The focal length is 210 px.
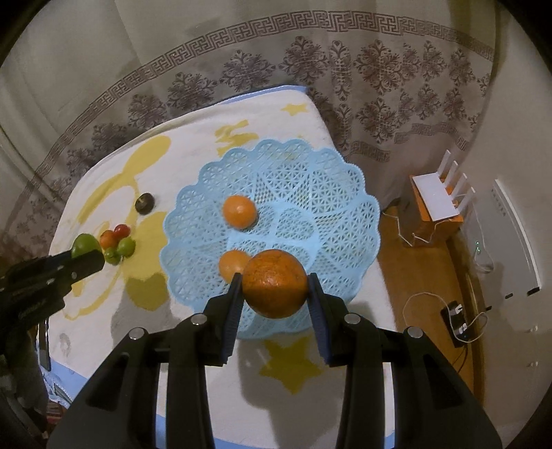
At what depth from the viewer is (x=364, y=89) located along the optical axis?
41.7cm

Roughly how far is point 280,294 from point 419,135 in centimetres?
81.6

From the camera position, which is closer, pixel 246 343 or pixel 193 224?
pixel 246 343

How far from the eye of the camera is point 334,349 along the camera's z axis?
0.06 m

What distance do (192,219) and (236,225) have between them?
5.3 centimetres

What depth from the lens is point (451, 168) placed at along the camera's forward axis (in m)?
0.59

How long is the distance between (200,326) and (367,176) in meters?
0.72

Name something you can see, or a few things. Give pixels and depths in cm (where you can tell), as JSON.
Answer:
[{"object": "basket", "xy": [310, 180], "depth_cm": 24.0}, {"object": "white appliance", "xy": [507, 241]}, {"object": "orange box", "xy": [424, 229], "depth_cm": 70.3}]

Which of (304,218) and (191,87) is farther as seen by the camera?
(191,87)

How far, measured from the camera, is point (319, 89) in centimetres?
47.5

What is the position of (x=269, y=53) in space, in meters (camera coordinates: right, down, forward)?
(-0.010, -0.410, 0.380)

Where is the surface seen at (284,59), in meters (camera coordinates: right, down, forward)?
(0.024, -0.400, 0.395)

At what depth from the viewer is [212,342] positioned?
0.222 feet

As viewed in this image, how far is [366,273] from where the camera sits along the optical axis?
0.20 metres

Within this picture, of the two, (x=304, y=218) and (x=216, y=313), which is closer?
(x=216, y=313)

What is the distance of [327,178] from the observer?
226 millimetres

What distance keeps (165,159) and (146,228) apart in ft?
0.53

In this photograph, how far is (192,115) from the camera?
16.44 inches
